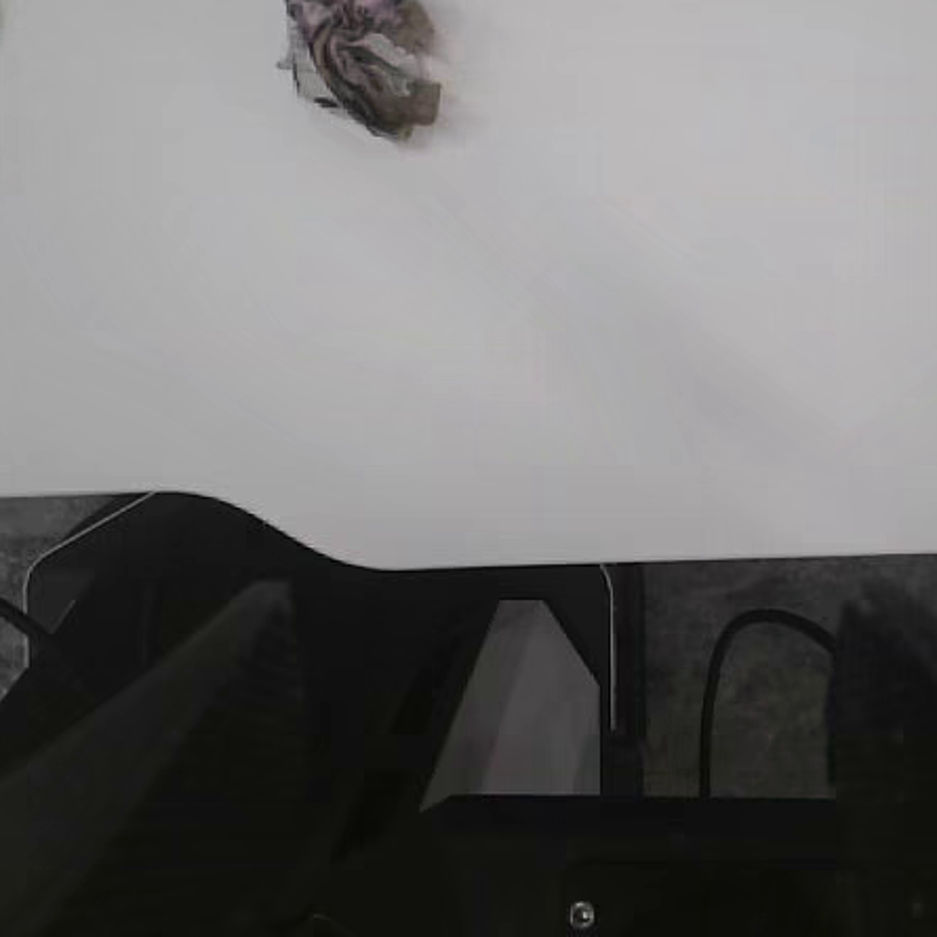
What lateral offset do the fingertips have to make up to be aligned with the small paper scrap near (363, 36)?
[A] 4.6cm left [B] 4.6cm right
A
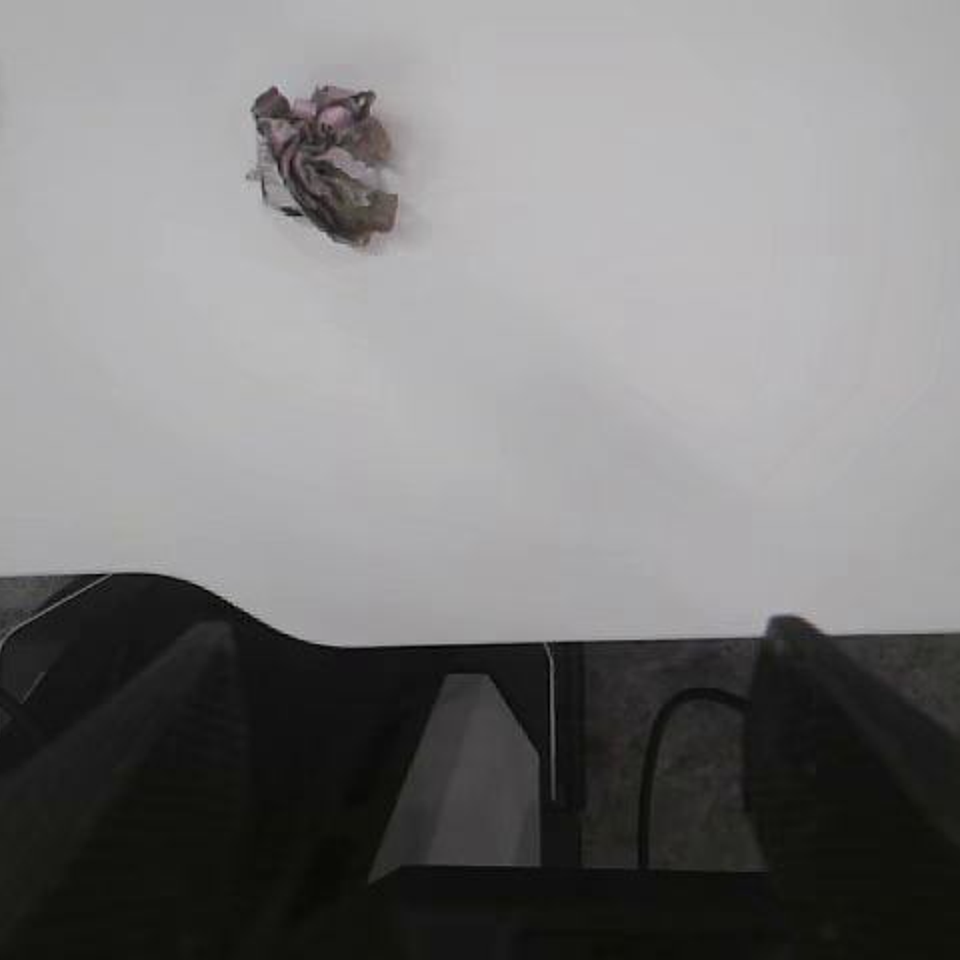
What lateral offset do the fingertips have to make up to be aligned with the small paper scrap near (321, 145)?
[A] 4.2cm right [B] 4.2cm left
B
